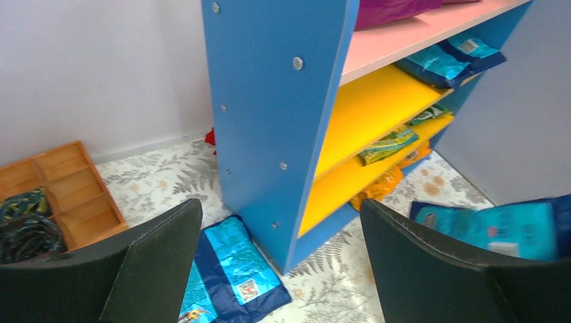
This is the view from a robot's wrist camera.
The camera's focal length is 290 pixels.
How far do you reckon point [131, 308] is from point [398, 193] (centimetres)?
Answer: 67.2 centimetres
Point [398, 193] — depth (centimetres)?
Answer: 67.7 centimetres
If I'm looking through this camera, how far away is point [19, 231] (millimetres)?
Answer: 463 millimetres
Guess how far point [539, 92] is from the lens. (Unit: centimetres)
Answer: 56.9 centimetres
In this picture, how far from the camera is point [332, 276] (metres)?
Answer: 0.529 metres
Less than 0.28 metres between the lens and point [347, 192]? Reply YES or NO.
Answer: NO
